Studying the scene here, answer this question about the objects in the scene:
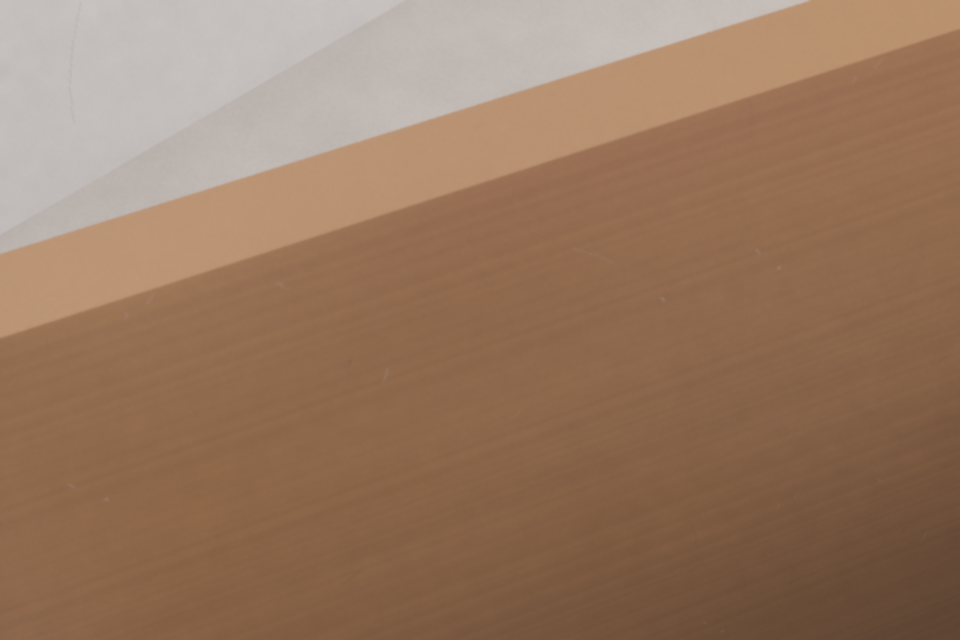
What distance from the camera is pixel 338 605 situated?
0.366 m

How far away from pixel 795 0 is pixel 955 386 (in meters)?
0.265

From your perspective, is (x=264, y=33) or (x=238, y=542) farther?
(x=264, y=33)

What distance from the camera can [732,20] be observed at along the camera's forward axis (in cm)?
63.5

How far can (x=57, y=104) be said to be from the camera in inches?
22.46

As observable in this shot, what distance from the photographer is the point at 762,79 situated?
31.3 cm

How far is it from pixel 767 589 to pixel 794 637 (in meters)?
0.024

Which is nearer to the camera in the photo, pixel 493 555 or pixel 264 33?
pixel 493 555

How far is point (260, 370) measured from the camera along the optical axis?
0.312 metres

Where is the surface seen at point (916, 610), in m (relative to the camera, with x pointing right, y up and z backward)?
(0.087, -0.058, -0.457)

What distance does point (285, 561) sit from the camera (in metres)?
0.350

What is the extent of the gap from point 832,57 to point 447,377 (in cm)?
7.1

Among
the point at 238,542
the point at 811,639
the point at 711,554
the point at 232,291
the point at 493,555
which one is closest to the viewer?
the point at 232,291

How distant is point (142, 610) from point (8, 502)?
0.040 meters

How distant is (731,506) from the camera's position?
1.294ft

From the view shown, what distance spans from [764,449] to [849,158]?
0.070m

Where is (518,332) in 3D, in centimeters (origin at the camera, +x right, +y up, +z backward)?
(0.6, -0.2, -33.0)

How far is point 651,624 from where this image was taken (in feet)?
1.360

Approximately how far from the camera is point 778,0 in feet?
2.099

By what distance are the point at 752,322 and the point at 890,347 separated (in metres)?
0.034

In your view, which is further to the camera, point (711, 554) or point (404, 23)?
point (404, 23)

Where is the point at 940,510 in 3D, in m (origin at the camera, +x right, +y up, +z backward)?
(0.086, -0.036, -0.428)

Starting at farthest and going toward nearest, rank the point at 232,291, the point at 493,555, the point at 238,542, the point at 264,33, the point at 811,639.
the point at 264,33 > the point at 811,639 > the point at 493,555 > the point at 238,542 > the point at 232,291
